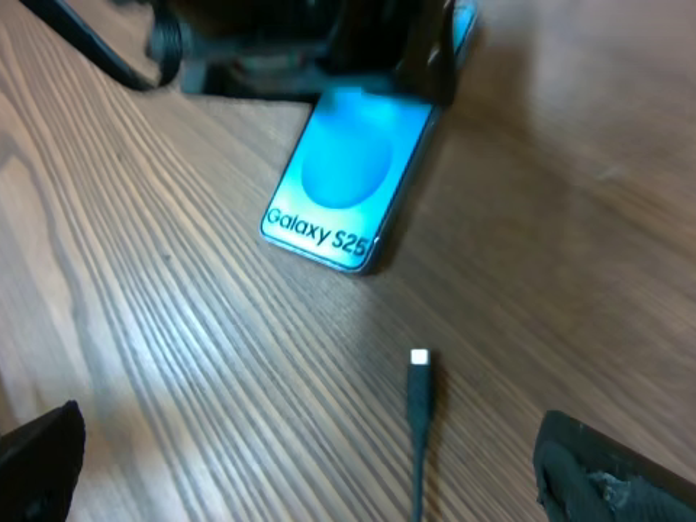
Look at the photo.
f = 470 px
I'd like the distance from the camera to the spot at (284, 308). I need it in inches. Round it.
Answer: Around 10 in.
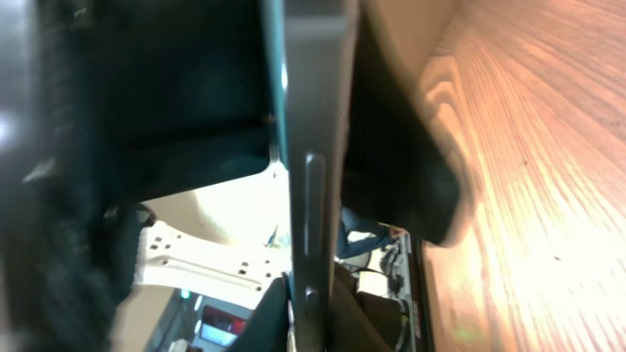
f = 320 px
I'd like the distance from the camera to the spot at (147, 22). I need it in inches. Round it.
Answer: Around 3 in.
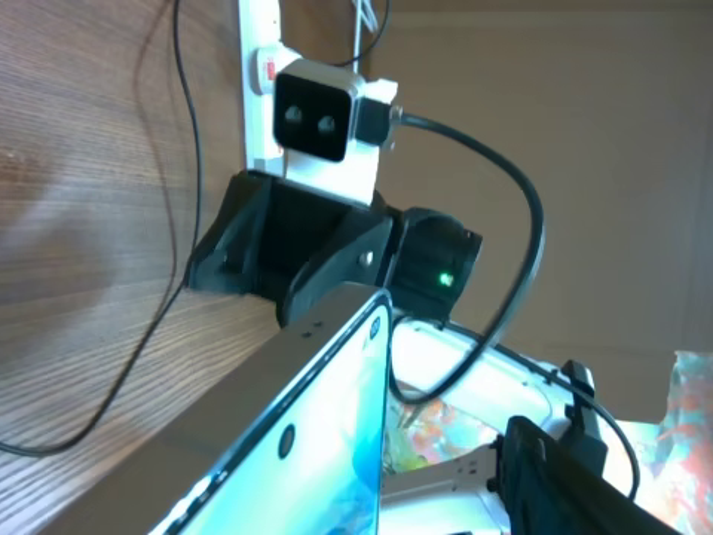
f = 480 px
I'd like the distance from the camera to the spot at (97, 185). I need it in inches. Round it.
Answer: Around 14 in.
